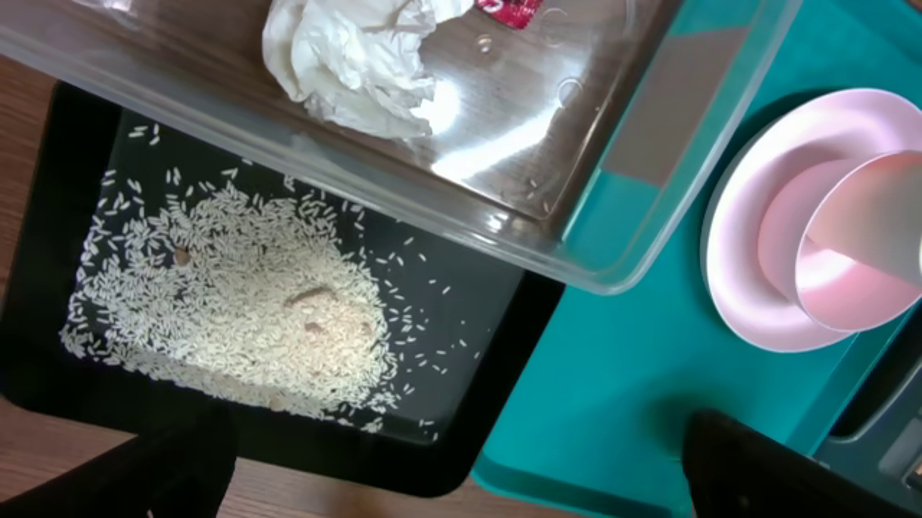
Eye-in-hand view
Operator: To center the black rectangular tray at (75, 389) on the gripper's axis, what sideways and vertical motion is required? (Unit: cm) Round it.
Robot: 23 to the left; 12 down
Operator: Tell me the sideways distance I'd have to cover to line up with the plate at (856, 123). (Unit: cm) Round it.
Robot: 26 to the right
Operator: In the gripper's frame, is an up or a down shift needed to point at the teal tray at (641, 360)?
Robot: down
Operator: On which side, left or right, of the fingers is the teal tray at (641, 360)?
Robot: right
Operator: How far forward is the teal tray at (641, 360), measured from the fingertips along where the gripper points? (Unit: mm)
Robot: 212
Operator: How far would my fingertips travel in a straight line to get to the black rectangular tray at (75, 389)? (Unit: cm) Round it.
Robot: 30
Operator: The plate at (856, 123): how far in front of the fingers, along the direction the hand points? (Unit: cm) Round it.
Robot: 25
